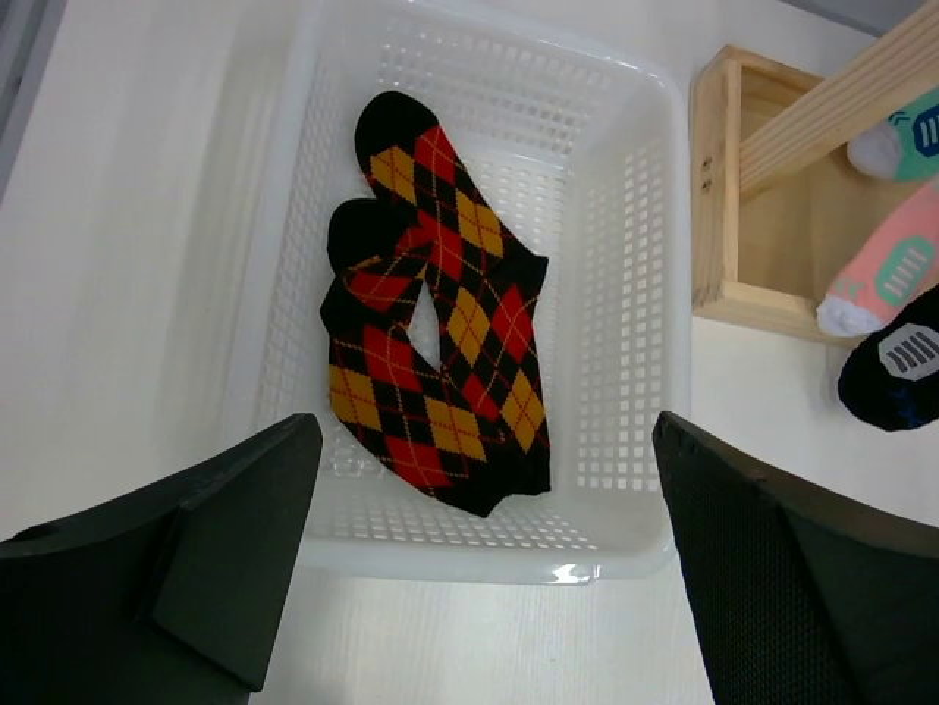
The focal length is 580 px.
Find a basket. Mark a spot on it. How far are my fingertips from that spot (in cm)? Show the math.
Where the fingertips would meet: pixel (480, 427), depth ≈ 14.9 cm
Basket: pixel (568, 131), depth ≈ 44.8 cm
Ahead = object depth − fingertip depth = 44.8 − 14.9 = 29.9 cm
Right of the fingertips ≈ 7.1 cm
Down from the fingertips ≈ -19.3 cm
Distance = √(ahead² + right² + down²) = √(29.9² + 7.1² + (-19.3)²) = 36.3 cm
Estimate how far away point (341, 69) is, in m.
0.380
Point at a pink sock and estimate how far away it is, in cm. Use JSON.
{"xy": [895, 263], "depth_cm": 42.0}
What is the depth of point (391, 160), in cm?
43.0
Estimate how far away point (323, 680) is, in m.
0.364
